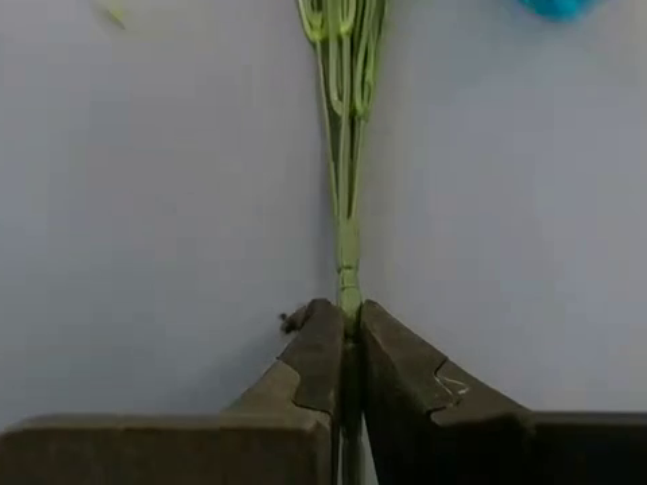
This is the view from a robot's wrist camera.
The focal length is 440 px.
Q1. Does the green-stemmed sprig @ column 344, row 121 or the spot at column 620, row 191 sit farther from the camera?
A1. the spot at column 620, row 191

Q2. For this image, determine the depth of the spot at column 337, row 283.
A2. 11.9 cm

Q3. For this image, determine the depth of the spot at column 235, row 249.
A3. 11.1 cm

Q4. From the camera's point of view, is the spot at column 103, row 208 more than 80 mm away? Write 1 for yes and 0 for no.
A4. 1

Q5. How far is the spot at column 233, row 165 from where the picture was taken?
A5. 11.7 cm

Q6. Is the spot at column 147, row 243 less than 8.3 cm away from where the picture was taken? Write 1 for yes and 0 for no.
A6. 0

